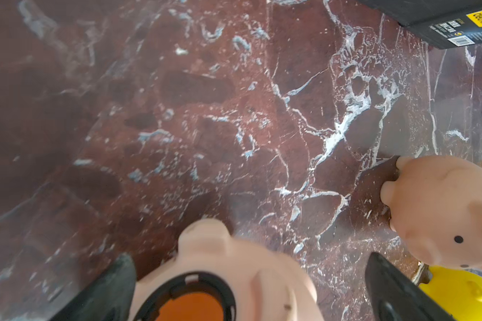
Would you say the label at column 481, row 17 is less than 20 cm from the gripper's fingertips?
No
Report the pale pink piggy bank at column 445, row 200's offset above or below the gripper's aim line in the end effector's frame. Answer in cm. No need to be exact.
It's 8 cm down.
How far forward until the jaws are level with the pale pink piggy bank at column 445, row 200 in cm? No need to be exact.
12 cm in the pointing direction.
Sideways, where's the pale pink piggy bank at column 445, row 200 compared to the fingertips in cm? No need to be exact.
About 20 cm right, I think.
